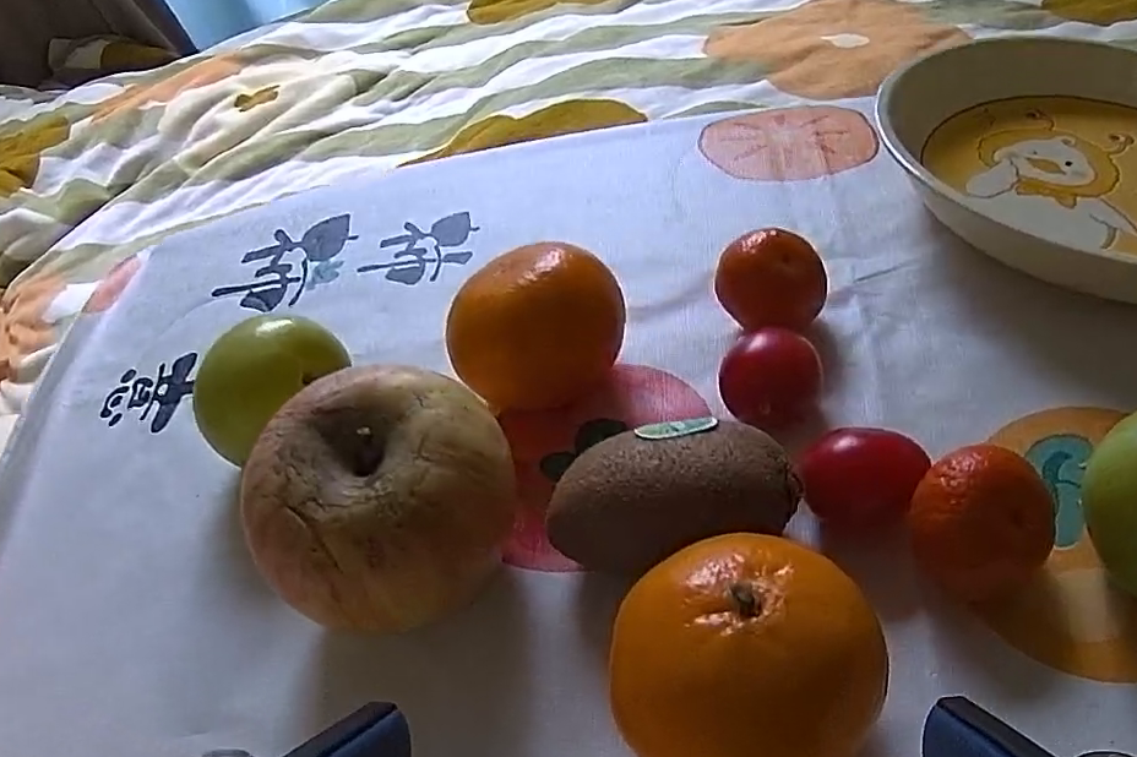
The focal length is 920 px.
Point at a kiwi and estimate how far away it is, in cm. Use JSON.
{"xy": [669, 495], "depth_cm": 22.4}
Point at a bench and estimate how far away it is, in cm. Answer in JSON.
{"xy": [928, 343], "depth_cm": 29.5}
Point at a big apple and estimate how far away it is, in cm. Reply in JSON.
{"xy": [376, 495], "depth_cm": 20.8}
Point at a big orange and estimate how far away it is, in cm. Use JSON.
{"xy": [747, 669], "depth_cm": 17.7}
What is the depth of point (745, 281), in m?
0.29
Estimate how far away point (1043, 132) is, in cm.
36.6
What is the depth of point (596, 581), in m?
0.25
